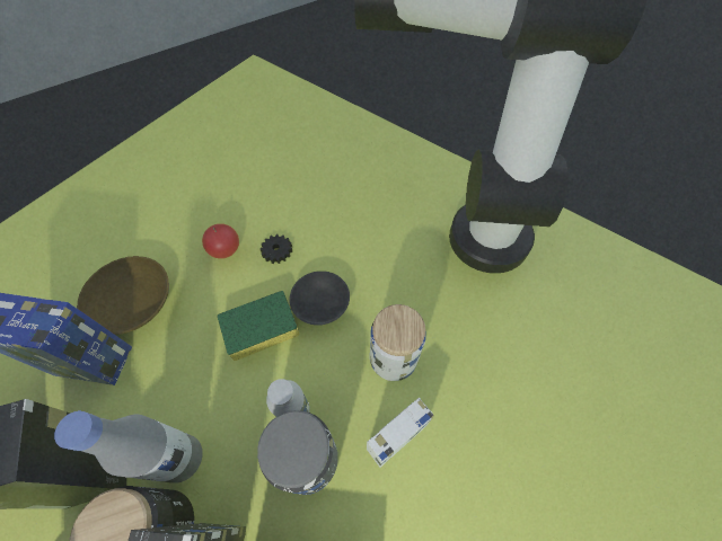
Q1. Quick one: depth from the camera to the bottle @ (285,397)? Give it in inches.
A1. The depth is 18.8 inches.

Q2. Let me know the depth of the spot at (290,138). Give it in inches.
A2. I'd say 33.7 inches.

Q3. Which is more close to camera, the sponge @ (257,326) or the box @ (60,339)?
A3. Closer: the box

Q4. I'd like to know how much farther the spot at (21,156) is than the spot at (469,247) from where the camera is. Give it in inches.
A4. The spot at (21,156) sits 50.0 inches further back.

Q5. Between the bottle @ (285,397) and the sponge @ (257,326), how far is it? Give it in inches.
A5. Roughly 6.1 inches.

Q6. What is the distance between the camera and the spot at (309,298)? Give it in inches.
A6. Looks like 25.9 inches.

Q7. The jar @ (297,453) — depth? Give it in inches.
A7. Looks like 16.9 inches.

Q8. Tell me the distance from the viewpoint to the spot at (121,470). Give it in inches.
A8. Looks like 15.8 inches.

